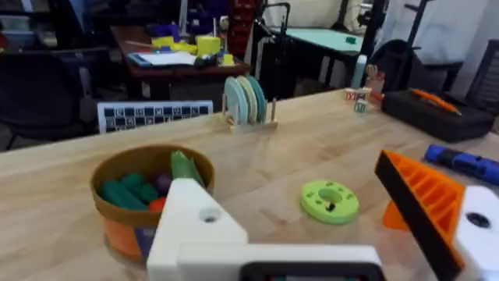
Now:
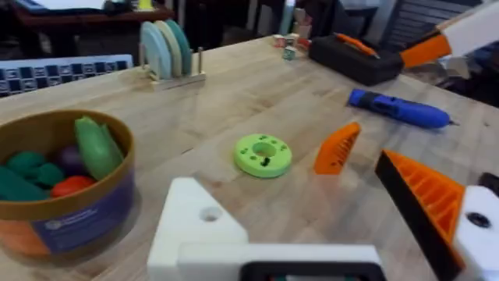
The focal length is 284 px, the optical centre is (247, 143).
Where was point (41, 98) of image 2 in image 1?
[144, 134]
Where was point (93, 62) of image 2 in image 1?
[181, 106]
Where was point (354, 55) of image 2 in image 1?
[432, 110]
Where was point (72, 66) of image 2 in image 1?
[164, 109]
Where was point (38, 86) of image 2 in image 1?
[136, 123]
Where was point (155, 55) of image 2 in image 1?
[235, 105]
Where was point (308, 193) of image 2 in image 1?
[374, 245]
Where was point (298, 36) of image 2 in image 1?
[370, 90]
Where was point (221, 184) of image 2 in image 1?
[285, 222]
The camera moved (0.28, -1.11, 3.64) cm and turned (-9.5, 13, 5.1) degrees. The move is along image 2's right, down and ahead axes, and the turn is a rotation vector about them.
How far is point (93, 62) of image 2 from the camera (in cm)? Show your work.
In image 1: (181, 106)
Lens distortion: small
Without the rotation = (181, 106) rotated by (9.5, -13, -5.1) degrees = (98, 61)
Shift in x = 98 - 93 = 5 px, too small to triangulate
Estimated depth ≈ 141.8 cm
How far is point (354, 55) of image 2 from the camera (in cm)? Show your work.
In image 1: (432, 110)
Lens distortion: small
Without the rotation = (432, 110) rotated by (9.5, -13, -5.1) degrees = (350, 55)
Shift in x = 350 - 354 = -4 px, too small to triangulate
Estimated depth ≈ 76.2 cm
